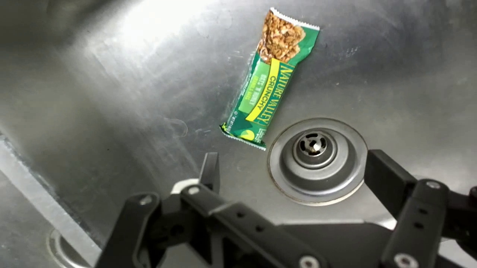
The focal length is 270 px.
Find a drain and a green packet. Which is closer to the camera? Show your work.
Drain: pixel (317, 156), depth: about 34.3 cm
Green packet: pixel (288, 34), depth: about 25.4 cm
Comparison: 25.4 < 34.3
Closer: green packet
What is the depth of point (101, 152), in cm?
26.9
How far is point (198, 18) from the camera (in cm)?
26.2
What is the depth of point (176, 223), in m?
0.10
